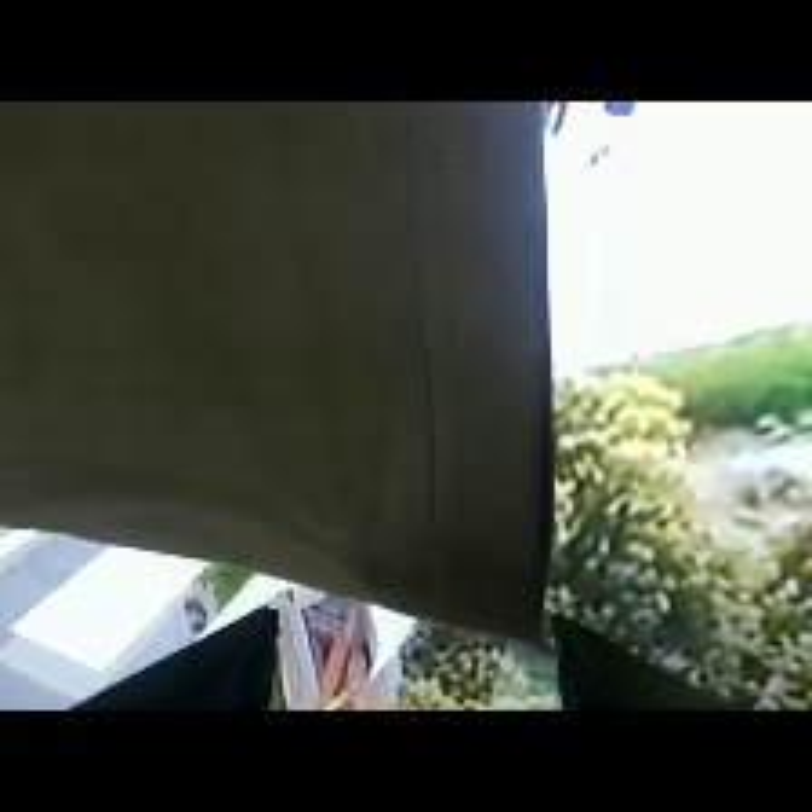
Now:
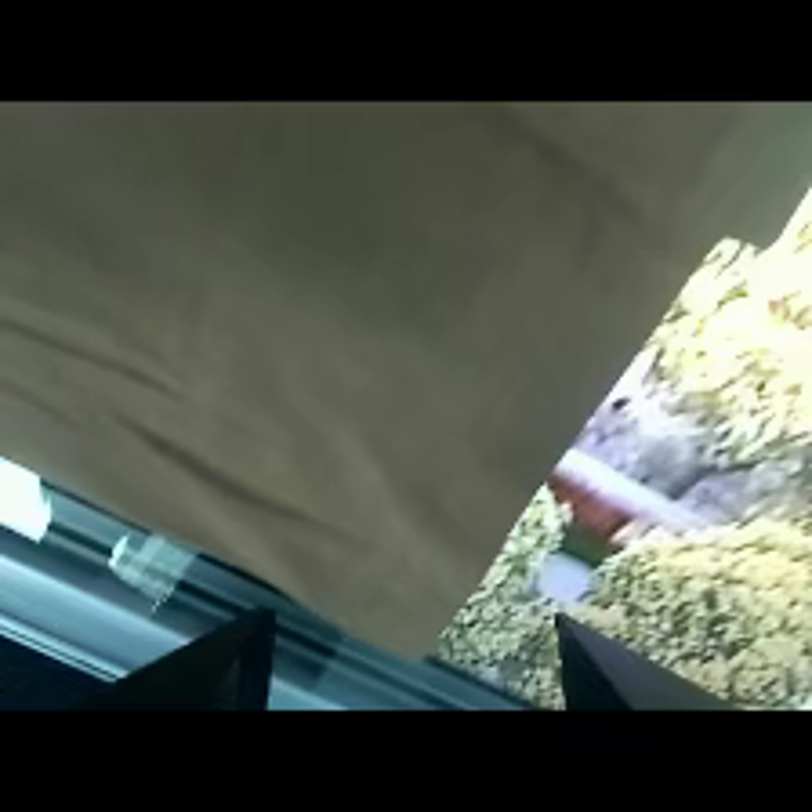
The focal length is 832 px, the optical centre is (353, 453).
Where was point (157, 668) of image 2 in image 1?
on the gripper
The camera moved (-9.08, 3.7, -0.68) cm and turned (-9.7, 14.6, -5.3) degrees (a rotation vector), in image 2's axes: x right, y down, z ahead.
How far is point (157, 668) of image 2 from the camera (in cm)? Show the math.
In image 1: it moves with the camera, so can't triangulate
Estimated depth ≈ 14.6 cm
